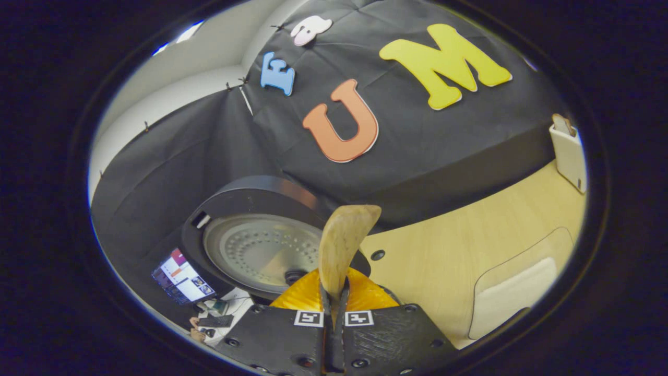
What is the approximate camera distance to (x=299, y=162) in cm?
83.3

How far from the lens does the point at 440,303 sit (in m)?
0.240

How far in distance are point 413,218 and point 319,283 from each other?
0.653 metres

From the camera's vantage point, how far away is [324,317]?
0.068 meters

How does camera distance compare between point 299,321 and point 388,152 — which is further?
point 388,152

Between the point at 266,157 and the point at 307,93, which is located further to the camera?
the point at 266,157

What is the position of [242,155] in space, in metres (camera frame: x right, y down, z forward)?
(-0.479, -0.288, 0.794)

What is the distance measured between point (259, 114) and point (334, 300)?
1061mm

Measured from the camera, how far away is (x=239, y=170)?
778 mm

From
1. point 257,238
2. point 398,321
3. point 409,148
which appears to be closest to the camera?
point 398,321

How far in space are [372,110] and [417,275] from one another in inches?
23.68

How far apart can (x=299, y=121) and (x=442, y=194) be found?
2.330 feet

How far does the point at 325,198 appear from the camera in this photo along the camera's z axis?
0.874 m

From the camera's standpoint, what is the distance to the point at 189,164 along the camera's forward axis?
0.601 meters

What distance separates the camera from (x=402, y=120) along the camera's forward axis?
0.470m

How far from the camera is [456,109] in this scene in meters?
0.334

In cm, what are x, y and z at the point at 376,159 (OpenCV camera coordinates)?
(16.2, -18.3, 60.3)

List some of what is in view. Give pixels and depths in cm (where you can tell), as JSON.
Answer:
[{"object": "spoon", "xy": [344, 243], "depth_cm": 9.5}, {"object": "lid", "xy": [261, 253], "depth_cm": 19.1}, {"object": "table", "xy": [459, 245], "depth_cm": 34.9}, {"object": "white box", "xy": [569, 156]}]
